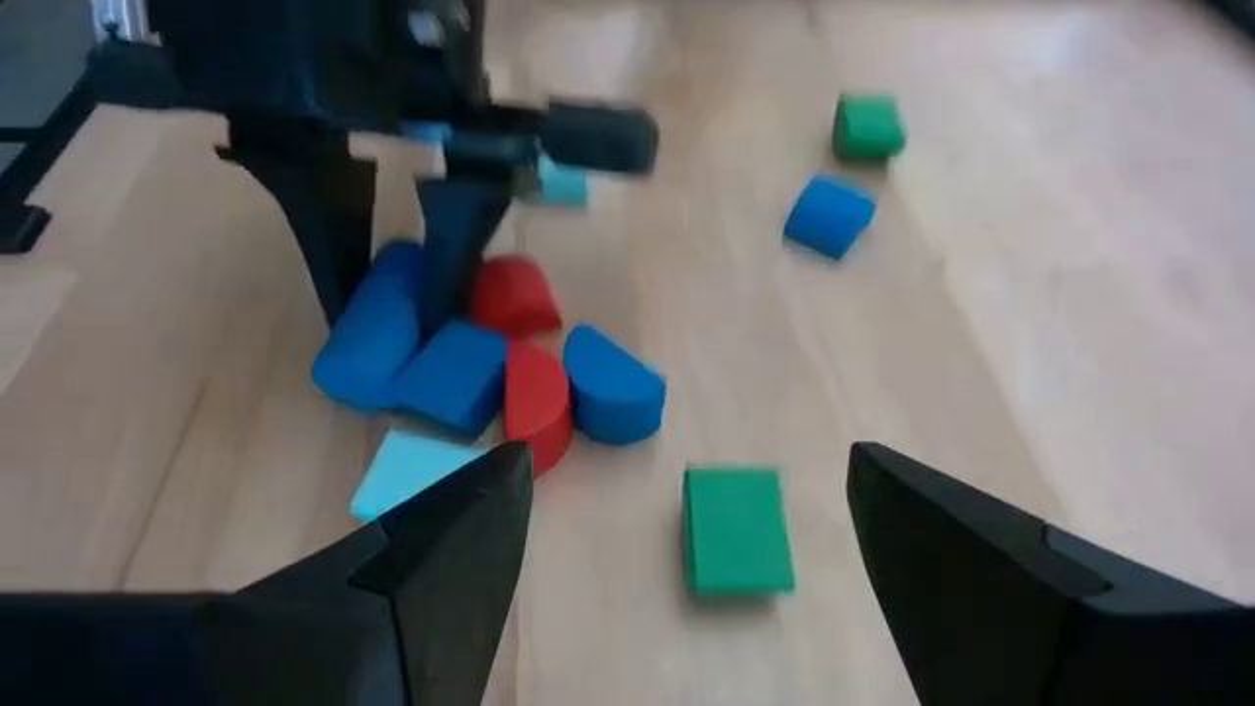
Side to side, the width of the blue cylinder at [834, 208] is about 3.1 centimetres.
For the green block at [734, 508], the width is 3.0 centimetres.
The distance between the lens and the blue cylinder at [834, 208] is 28.2 centimetres.
